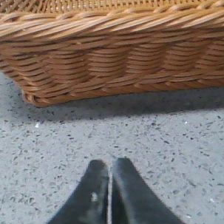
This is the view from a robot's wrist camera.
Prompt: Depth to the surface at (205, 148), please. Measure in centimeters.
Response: The depth is 19.6 cm.

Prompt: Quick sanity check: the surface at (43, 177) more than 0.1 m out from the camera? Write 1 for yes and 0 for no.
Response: 1

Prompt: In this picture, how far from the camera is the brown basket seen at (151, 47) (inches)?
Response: Approximately 7.6 in.

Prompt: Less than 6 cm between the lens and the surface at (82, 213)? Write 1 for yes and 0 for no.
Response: 0

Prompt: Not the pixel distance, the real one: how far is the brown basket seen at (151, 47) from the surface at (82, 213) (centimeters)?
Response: I get 13.1 cm.

